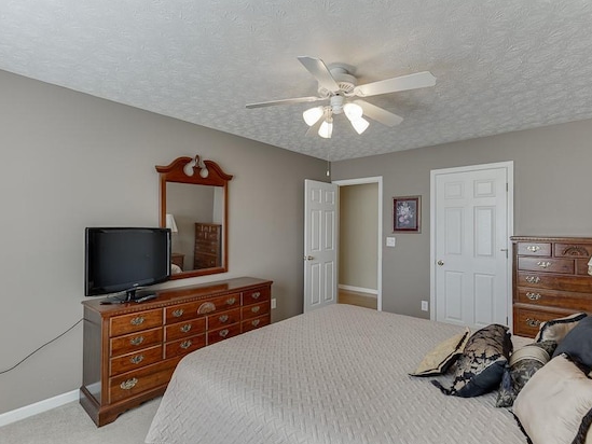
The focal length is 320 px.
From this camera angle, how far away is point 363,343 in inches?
78.0

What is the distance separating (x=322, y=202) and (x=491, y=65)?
293 cm

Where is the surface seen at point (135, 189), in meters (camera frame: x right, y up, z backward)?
(-1.44, 0.29, -2.90)

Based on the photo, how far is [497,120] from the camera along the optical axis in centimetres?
312

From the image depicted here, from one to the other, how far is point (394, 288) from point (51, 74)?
13.9ft

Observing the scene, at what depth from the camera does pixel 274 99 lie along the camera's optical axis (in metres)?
2.65

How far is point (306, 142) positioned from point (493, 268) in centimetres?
262

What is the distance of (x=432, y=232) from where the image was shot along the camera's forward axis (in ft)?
13.5

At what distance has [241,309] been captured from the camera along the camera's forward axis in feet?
10.3

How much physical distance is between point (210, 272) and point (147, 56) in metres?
2.13

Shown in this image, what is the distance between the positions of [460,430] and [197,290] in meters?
2.40

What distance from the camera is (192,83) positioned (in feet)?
7.79

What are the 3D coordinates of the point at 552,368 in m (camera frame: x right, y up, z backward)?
(0.89, -0.51, -1.11)

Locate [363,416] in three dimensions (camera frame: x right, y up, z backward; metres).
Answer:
(0.25, -0.72, -1.20)

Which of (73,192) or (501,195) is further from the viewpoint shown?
(501,195)

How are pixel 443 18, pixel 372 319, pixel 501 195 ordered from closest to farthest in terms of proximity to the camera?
pixel 443 18
pixel 372 319
pixel 501 195

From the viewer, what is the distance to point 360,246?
6.71 m

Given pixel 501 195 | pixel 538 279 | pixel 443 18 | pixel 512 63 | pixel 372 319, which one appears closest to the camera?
pixel 443 18

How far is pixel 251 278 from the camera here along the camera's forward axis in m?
3.72

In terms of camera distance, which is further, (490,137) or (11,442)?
(490,137)

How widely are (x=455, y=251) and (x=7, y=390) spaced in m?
4.38

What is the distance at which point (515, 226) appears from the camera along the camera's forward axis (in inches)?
139

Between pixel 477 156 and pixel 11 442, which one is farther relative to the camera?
pixel 477 156
